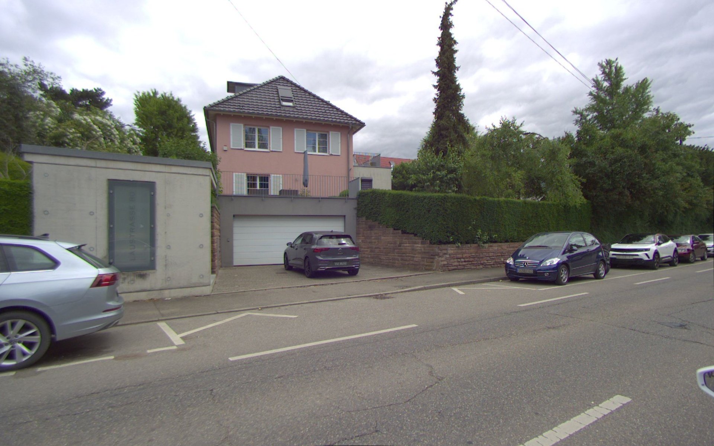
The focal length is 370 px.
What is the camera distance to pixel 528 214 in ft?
54.4

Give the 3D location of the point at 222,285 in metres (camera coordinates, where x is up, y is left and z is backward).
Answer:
(-1.48, 3.51, -9.39)

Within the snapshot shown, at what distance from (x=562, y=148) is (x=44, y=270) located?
1974cm

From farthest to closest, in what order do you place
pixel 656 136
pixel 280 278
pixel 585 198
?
pixel 656 136, pixel 585 198, pixel 280 278

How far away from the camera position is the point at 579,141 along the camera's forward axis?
20554mm

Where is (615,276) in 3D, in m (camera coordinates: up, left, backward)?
(-1.59, -8.30, -11.88)

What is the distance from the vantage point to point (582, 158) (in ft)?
64.9

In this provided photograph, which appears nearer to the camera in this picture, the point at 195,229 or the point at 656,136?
the point at 195,229

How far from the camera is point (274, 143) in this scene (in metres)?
22.2

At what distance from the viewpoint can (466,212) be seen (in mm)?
14141

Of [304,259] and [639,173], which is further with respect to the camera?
[639,173]

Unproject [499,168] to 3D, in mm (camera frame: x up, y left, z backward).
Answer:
(2781, -7115, -18572)

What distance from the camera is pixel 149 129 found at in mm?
34209

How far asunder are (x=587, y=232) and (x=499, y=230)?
8.20 meters

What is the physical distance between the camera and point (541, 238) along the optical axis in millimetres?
13133

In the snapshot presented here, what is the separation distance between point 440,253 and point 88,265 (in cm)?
1075

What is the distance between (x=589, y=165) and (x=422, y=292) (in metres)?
15.4

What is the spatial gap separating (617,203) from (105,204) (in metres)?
25.2

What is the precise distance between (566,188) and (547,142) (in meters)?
2.63

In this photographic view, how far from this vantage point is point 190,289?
27.7 ft

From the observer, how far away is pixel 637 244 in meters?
15.6

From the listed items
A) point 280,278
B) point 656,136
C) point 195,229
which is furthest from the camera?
point 656,136

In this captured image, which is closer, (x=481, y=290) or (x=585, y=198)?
(x=481, y=290)
